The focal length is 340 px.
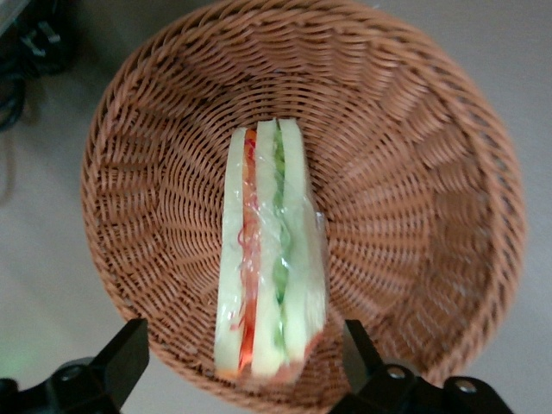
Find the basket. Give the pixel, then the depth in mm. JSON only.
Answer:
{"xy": [432, 156], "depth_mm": 219}

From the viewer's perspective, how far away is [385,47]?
0.186m

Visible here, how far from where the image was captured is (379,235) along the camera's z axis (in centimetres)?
25.4

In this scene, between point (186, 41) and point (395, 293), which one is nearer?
point (186, 41)

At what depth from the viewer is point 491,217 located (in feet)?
0.640

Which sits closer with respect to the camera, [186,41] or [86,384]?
[86,384]

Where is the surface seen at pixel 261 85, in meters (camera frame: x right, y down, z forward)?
(-0.012, -0.090, 0.238)

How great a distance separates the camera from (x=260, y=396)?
0.269 m

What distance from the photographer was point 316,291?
0.183 m

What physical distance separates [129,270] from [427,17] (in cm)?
28.4

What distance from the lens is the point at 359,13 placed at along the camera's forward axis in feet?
0.597

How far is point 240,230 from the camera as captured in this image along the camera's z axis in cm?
19.0

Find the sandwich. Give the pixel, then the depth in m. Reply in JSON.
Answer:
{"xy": [271, 260], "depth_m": 0.182}

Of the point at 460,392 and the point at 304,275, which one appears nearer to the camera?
the point at 460,392

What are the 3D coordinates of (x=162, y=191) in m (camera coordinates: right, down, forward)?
(-0.097, -0.016, 0.279)

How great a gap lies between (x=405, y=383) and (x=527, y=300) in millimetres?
212

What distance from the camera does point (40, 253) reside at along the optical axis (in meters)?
0.352

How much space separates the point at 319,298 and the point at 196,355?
15.1 cm

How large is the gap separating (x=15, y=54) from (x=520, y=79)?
35.0 cm
